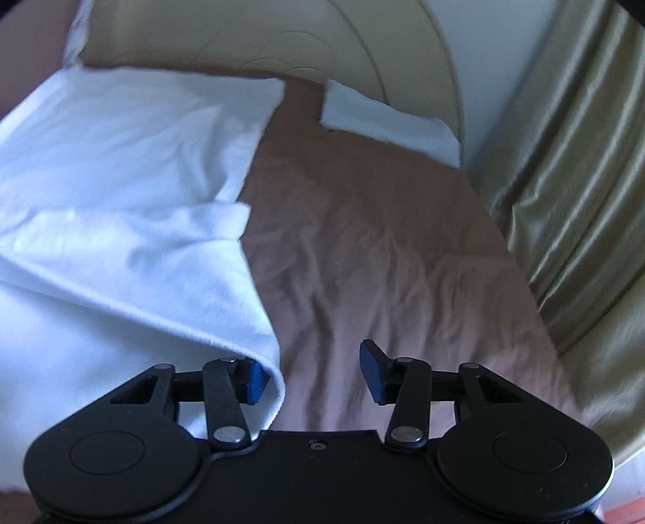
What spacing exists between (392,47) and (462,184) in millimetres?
407

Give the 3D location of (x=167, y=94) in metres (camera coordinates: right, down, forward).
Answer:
(-0.204, -0.259, 0.326)

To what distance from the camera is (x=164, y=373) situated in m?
0.083

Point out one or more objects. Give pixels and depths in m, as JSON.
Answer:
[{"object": "white pillow", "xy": [386, 120], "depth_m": 0.484}, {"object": "beige headboard", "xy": [322, 36], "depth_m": 0.528}]

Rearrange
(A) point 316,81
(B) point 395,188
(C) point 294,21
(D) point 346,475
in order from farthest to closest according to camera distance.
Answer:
(A) point 316,81, (C) point 294,21, (B) point 395,188, (D) point 346,475

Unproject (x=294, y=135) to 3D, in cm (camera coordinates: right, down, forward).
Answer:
(-2.7, -20.4, 39.4)

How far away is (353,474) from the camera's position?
0.047m

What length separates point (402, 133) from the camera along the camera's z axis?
0.474m

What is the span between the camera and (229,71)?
52.9 cm

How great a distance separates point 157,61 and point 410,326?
76.9cm

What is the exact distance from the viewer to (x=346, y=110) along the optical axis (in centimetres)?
46.7

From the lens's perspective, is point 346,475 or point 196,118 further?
point 196,118

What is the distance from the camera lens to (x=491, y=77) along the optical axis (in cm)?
58.3

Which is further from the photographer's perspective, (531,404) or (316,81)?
(316,81)

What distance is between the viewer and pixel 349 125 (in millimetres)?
447

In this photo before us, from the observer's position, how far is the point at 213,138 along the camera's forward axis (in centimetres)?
30.7

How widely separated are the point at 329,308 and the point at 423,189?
266 millimetres

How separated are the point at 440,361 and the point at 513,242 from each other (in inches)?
23.12
